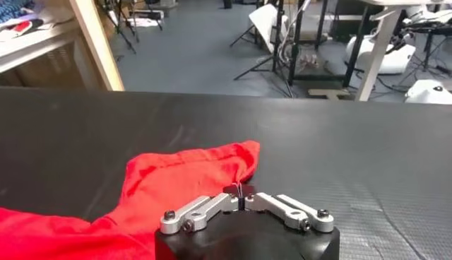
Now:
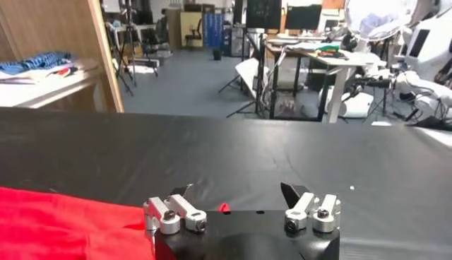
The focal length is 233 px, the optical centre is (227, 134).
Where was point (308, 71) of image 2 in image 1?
[333, 17]
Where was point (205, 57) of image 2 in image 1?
[215, 5]
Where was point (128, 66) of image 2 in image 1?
[129, 19]
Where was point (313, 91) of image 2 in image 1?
[339, 43]
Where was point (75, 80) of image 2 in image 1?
[41, 37]
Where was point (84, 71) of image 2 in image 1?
[54, 25]
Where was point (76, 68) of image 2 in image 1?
[42, 21]
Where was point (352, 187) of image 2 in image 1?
out of view
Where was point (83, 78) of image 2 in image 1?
[53, 35]
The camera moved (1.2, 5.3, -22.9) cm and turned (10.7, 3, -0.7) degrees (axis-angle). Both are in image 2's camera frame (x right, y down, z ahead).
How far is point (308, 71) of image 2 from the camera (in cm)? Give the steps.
In image 1: (333, 17)
Lens distortion: small
With the camera's turn undone = (333, 17) rotated by (-10.7, -3, 0.7) degrees = (313, 70)
Disparity in x = 313 - 308 = 5 px, too small to triangulate
Depth ≈ 380.2 cm
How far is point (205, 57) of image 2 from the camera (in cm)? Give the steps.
In image 1: (215, 5)
Lens distortion: small
With the camera's turn undone = (215, 5) rotated by (-10.7, -3, 0.7) degrees = (205, 57)
Disparity in x = 205 - 205 = 0 px, too small to triangulate
Depth ≈ 591.8 cm
